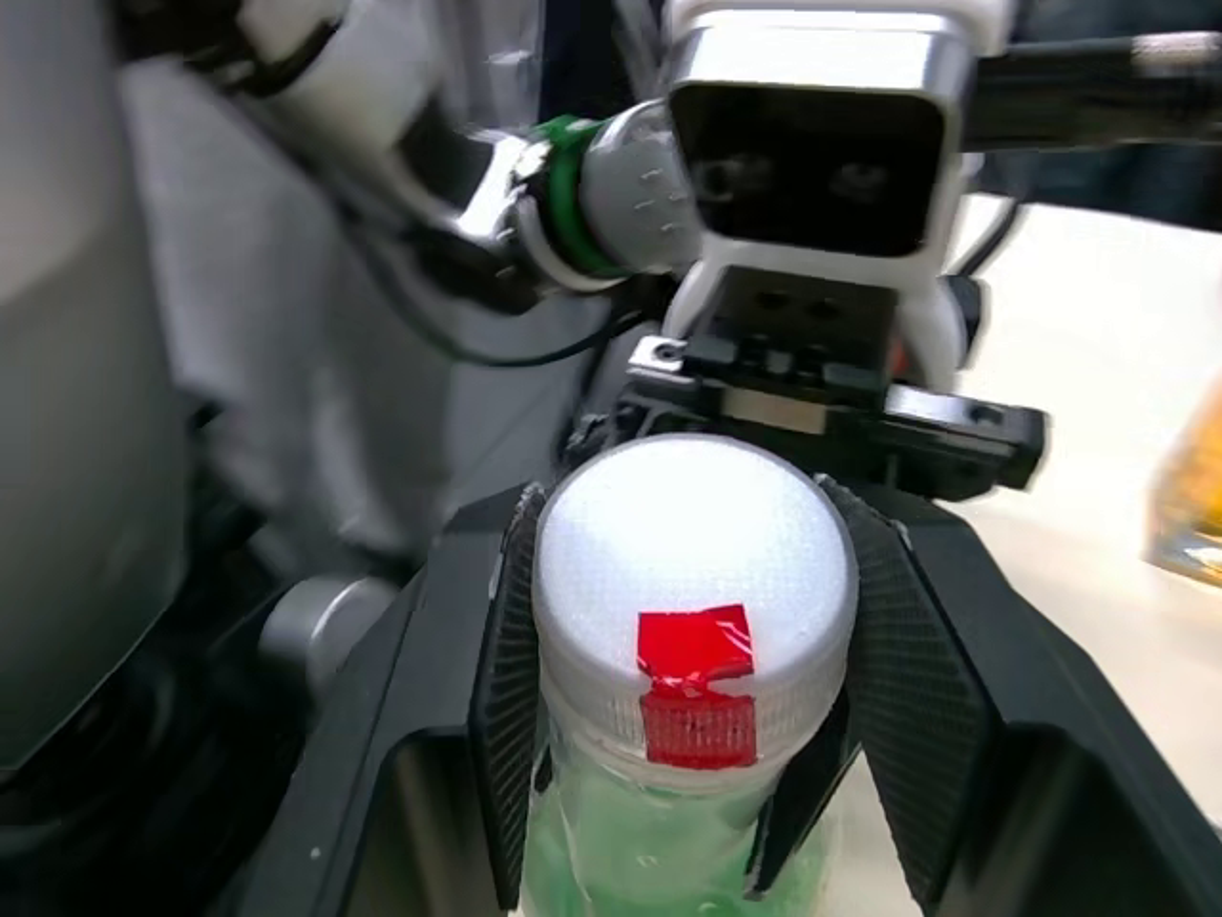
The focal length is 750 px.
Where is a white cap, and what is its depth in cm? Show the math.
Position in the image: (676, 526)
Edge pixels: (680, 788), (707, 435)
Span in pixels = sqrt((707 - 680)^2 + (788 - 435)^2) = 354 px
Physical span: about 4.2 cm
Depth = focal length * physical span / span in pixels = 750 * 4.2 / 354 = 8.9 cm
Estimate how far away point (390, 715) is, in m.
0.061
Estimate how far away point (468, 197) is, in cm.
32.1
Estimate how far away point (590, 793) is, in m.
0.093
